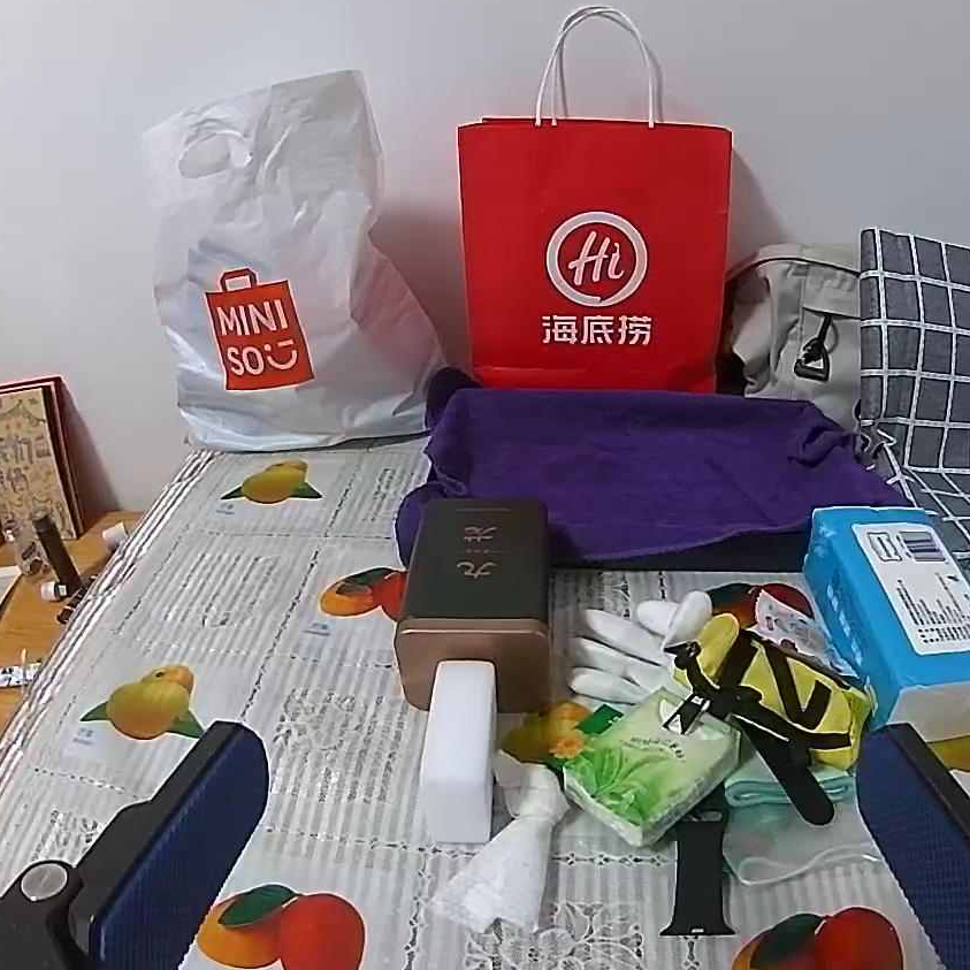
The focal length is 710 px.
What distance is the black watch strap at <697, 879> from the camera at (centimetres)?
29.5 cm

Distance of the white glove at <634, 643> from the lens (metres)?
0.413 m

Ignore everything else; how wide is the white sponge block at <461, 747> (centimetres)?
3.3 cm

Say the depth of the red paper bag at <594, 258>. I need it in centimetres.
57.2 cm

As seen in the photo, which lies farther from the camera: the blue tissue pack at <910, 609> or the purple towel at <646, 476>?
The purple towel

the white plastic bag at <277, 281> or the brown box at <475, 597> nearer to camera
The brown box

